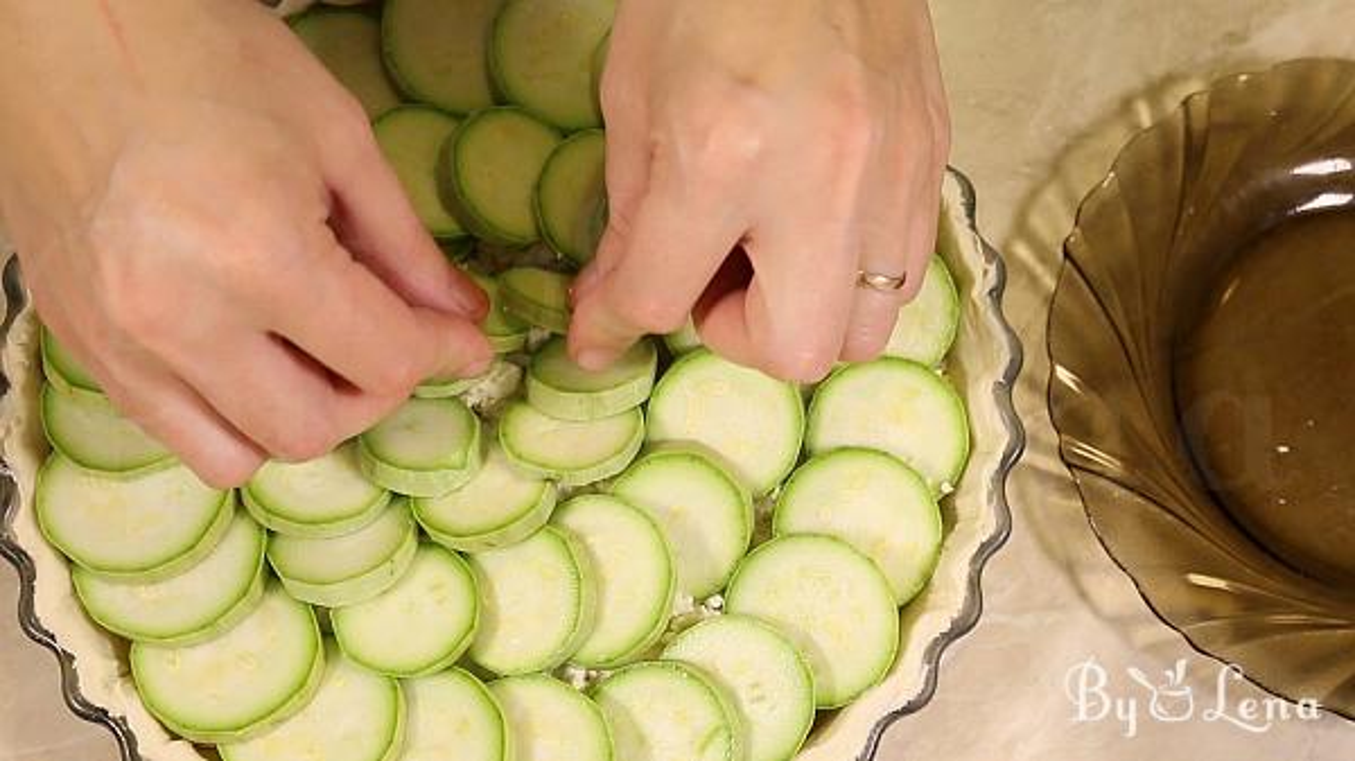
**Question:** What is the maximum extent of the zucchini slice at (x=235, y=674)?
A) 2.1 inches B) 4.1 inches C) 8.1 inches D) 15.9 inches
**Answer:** A

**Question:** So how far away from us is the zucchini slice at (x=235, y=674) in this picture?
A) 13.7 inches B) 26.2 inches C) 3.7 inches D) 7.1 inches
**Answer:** B

